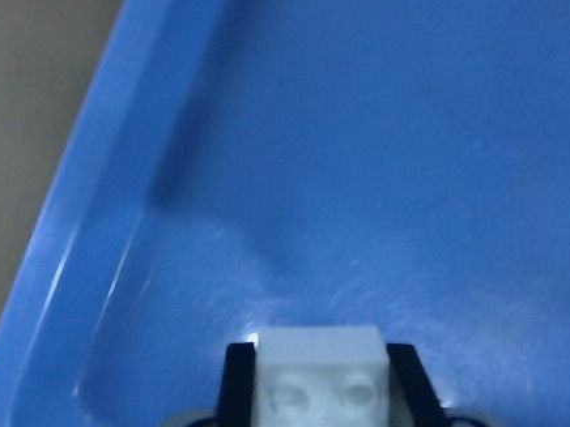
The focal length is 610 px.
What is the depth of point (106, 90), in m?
0.18
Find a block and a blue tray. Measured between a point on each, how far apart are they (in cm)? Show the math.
Block: at (320, 402), depth ≈ 12.5 cm
Blue tray: at (390, 99), depth ≈ 20.3 cm
Difference across the image ≈ 7.6 cm
Depth difference = 20.3 − 12.5 = 7.8 cm
Distance = √(difference across the image² + depth difference²) = √(7.6² + 7.8²) = 10.9 cm
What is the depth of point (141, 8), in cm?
17.6
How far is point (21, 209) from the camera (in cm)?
22.7
